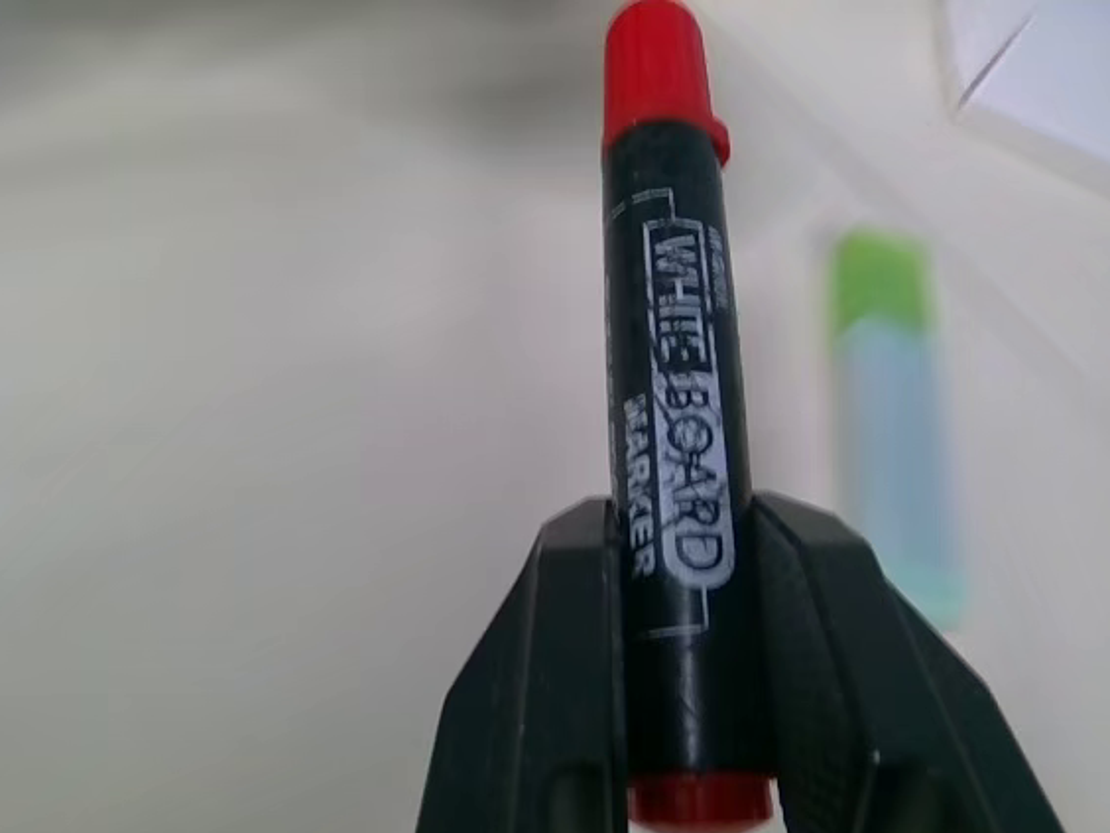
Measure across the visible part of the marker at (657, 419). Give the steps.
Actual span: about 1.6 cm
Endpoints: (609, 422), (743, 415)
Apparent span = sqrt((743 - 609)^2 + (422 - 415)^2) = 134 px
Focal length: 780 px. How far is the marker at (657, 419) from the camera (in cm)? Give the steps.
Distance from the camera = focal length * actual span / apparent span = 780 * 1.6 / 134 = 9.3 cm
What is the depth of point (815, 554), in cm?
7.4
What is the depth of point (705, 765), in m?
0.075
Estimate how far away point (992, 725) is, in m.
0.061
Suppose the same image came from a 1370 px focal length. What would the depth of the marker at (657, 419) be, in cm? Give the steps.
Distance from the camera = focal length * actual span / apparent span = 1370 * 1.6 / 134 = 16.4 cm
